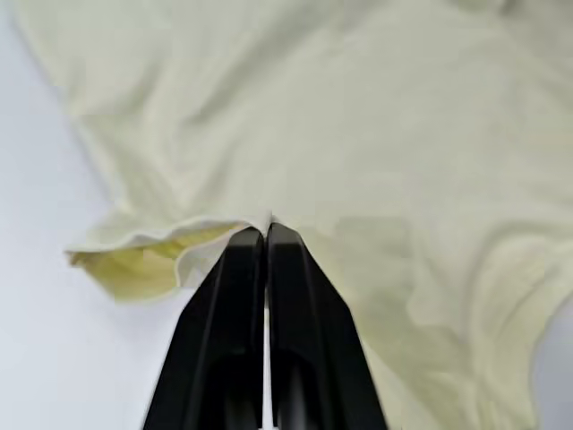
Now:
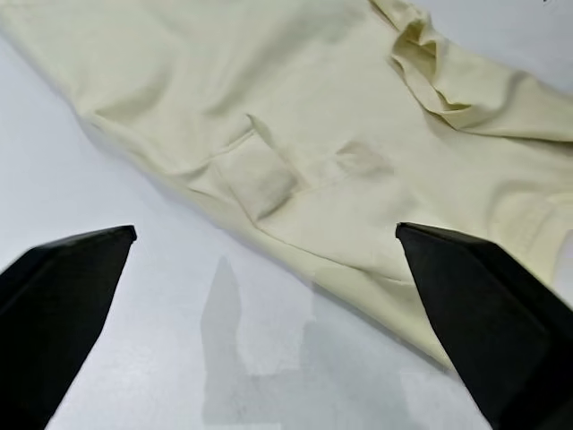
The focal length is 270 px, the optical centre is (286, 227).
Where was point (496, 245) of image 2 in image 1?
on the gripper
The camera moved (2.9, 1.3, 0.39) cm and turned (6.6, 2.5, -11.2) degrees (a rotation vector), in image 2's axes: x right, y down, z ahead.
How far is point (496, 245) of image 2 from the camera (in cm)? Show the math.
Match in image 1: it moves with the camera, so can't triangulate
Depth by eye ~ 6.6 cm
